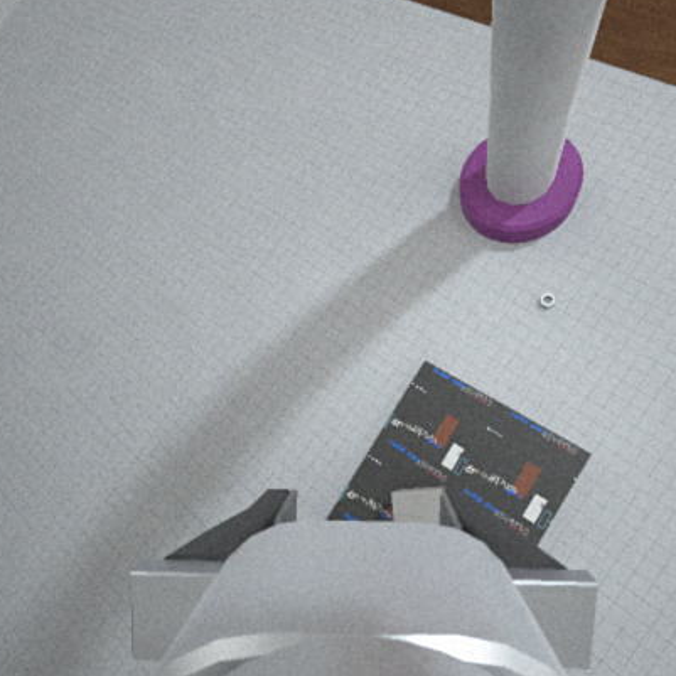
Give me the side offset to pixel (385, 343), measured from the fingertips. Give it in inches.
Right: 0.4 inches

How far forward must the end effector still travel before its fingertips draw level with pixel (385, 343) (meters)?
Approx. 0.182 meters

